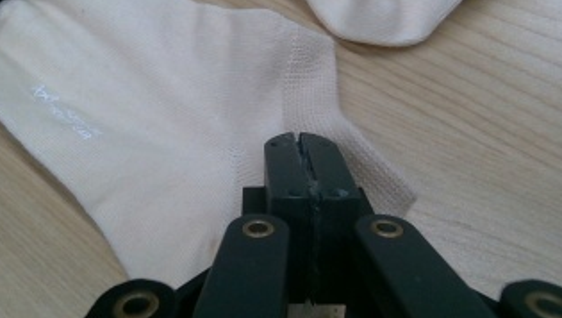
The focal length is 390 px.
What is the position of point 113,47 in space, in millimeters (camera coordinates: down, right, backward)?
(-37, -56, -126)

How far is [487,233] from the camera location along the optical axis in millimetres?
104

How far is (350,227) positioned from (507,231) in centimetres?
5.4

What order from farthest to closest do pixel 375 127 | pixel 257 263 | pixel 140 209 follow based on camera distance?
pixel 375 127 → pixel 140 209 → pixel 257 263

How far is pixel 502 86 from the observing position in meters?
0.121

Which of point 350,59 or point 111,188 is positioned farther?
point 350,59

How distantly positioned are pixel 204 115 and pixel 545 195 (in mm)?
95

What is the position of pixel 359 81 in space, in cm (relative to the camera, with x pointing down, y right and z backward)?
(-2.5, 2.5, -12.7)

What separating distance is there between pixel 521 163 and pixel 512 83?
0.089 feet

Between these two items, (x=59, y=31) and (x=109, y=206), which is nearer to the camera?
(x=109, y=206)

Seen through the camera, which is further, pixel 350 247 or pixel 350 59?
pixel 350 59

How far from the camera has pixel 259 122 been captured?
10.3 centimetres

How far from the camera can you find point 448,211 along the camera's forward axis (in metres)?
0.107

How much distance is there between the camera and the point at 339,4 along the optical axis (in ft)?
0.451

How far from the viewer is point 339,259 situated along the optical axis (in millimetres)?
77

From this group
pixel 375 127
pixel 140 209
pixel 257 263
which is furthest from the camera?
pixel 375 127

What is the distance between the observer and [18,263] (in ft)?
0.366

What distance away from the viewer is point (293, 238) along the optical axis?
77 mm

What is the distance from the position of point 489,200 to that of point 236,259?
7.8cm

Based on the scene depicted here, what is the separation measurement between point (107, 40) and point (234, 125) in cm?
6.1

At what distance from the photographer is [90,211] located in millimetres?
100

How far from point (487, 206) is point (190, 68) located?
0.304ft

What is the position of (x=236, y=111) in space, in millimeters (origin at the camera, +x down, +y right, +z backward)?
(-13, -12, -106)
